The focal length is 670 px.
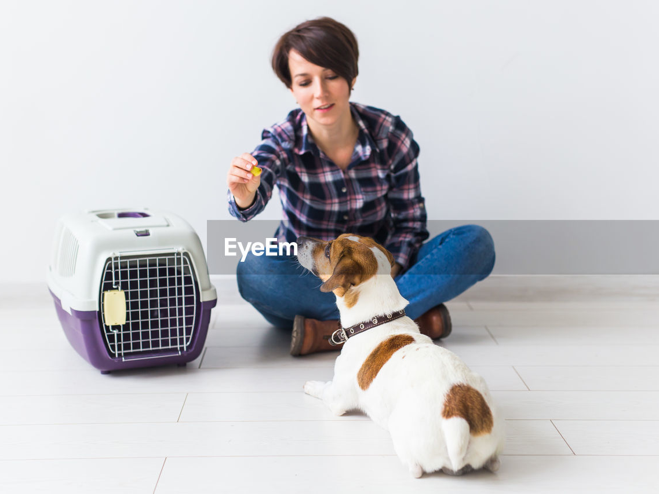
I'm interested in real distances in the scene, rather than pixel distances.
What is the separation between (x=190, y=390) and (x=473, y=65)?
1.48m

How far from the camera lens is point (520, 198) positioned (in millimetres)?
2463

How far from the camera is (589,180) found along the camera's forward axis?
8.10ft

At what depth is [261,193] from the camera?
1.83 meters

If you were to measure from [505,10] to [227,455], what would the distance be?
1.78 m

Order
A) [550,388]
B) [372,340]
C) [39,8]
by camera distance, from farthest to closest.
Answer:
[39,8]
[550,388]
[372,340]

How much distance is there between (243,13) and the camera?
227 centimetres

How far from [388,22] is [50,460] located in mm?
1719

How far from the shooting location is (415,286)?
1.98 metres

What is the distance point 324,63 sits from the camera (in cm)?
182

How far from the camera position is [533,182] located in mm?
2452

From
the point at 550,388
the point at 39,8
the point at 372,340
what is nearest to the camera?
the point at 372,340

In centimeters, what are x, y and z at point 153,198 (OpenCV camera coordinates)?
(-63, -17, 238)

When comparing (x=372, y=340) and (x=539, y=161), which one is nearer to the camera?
(x=372, y=340)

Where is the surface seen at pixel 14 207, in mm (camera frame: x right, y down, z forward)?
(-1115, -139, 2347)

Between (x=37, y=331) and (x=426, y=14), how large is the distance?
5.51 feet

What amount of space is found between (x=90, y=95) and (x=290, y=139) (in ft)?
2.63

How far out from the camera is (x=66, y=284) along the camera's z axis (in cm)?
177

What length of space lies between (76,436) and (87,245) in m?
0.47

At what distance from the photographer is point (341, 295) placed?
146 centimetres

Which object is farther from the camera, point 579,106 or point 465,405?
point 579,106

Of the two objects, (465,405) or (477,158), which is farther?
(477,158)

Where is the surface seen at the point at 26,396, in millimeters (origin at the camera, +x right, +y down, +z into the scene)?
(-747, 371, 1640)
